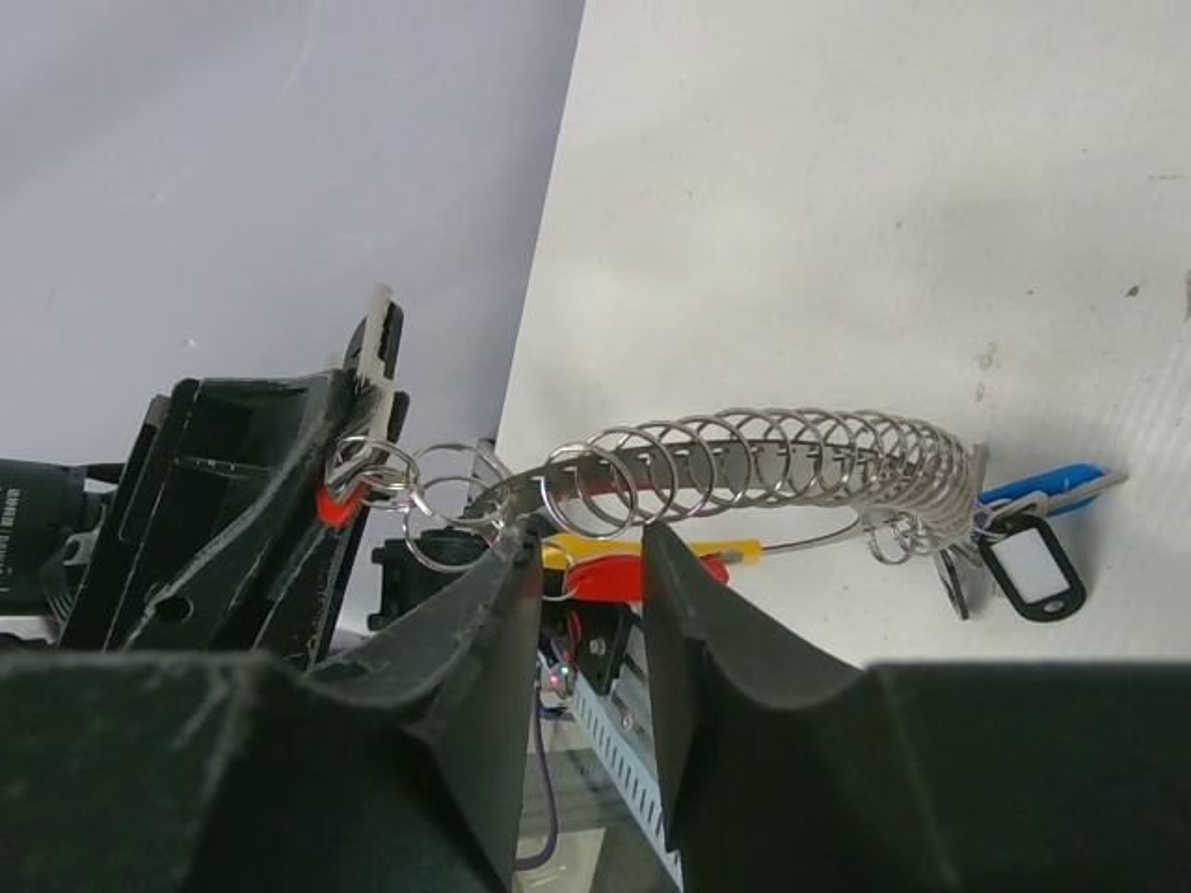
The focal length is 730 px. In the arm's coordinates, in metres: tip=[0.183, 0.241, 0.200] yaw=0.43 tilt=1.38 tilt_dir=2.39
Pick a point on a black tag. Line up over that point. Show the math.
Black tag: at (1031, 568)
Spot straight below the gripper: (1113, 575)
Offset right in the image ≈ -0.013 m
Offset up in the image ≈ 0.001 m
Image right, in the arm's axes = (cos(yaw), sin(yaw)) = (cos(0.43), sin(0.43)) = (0.909, 0.417)
Image up, in the arm's axes = (-sin(yaw), cos(yaw)) = (-0.417, 0.909)
Move = offset right × image right + offset up × image up = -0.013 × (0.909, 0.417) + 0.001 × (-0.417, 0.909) = (-0.012, -0.005) m
New position = tip + move = (0.183, 0.241) + (-0.012, -0.005) = (0.171, 0.236) m
Distance to move = √((-0.012)² + (-0.005)²) = 0.013 m
Lined up already (within 0.02 m)? 0.013 < 0.02, so yes
